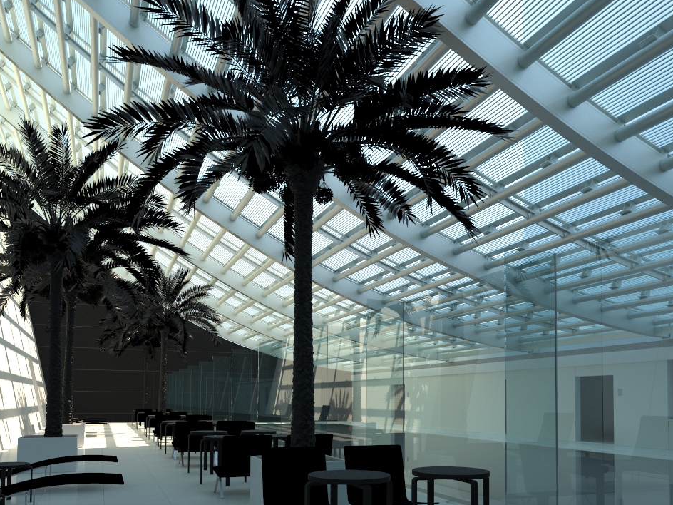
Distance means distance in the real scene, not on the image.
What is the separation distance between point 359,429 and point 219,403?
9.95 m

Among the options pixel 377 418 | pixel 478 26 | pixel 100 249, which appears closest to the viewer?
pixel 377 418

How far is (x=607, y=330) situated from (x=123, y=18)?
12344 mm

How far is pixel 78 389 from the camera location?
113 feet

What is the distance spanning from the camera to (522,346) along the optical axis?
5051 millimetres

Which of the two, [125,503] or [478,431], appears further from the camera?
[125,503]

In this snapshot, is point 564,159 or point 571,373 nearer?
point 571,373

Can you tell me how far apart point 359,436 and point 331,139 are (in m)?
4.13

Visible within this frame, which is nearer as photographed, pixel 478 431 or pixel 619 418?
pixel 619 418

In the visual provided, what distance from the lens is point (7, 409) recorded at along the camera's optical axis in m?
18.3

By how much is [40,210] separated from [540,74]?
32.2 metres

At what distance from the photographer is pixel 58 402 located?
38.8 ft

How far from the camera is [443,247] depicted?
50.8ft

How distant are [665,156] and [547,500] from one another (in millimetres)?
7162

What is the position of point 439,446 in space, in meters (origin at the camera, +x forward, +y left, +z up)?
(6.71, -1.16, -2.16)

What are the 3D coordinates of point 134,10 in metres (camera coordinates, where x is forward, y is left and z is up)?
(13.35, 3.96, 4.64)

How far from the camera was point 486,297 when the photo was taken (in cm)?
623

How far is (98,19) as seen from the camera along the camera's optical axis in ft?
45.4

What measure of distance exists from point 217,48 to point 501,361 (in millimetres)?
4853

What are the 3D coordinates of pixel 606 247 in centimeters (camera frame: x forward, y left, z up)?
(482, -206, 4)

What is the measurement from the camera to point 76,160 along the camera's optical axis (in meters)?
24.1

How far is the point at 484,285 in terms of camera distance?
6291 mm

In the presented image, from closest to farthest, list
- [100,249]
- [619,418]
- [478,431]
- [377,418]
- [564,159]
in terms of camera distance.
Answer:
[619,418] → [478,431] → [377,418] → [564,159] → [100,249]
